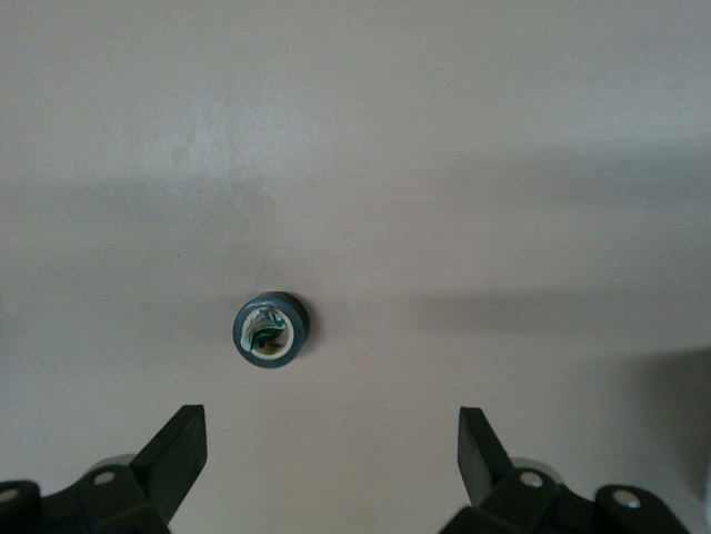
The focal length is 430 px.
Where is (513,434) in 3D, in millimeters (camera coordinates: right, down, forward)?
(113, 118, 312)

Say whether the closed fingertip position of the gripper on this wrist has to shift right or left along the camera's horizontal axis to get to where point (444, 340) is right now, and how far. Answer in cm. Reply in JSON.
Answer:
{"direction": "right", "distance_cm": 7.1}

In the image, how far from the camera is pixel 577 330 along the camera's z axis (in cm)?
28.8

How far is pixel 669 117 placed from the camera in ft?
0.821

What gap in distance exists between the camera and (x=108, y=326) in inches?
13.45

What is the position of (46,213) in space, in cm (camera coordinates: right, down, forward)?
(-23.9, -4.5, 32.6)

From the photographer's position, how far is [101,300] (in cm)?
33.7

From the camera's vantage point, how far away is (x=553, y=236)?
0.276m

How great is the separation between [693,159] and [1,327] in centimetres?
52.2

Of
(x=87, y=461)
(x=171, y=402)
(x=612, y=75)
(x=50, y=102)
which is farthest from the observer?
(x=87, y=461)

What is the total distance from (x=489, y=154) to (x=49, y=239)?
332 millimetres

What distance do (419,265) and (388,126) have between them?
93mm

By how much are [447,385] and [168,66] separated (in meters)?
0.293

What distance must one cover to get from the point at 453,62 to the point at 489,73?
0.074 feet

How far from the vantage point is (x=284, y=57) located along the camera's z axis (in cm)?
27.4

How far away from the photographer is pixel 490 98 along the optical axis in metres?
0.262

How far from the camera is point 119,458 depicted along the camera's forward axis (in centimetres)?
36.8

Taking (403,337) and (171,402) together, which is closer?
(403,337)

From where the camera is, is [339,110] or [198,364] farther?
[198,364]

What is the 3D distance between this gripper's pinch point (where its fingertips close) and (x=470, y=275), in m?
0.163

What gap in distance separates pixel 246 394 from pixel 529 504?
0.277m

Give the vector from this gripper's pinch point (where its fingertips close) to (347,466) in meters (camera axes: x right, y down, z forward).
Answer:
(0.001, 0.092, 0.176)

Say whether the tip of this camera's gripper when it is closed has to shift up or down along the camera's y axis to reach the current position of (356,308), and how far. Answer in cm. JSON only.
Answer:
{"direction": "up", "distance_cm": 3.6}

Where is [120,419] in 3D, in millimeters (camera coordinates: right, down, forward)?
(-202, 126, 363)

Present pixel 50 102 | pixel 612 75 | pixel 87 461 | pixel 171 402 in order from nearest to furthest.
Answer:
pixel 612 75 → pixel 50 102 → pixel 171 402 → pixel 87 461

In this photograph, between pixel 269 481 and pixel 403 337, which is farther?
pixel 269 481

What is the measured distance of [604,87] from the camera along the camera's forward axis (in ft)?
0.826
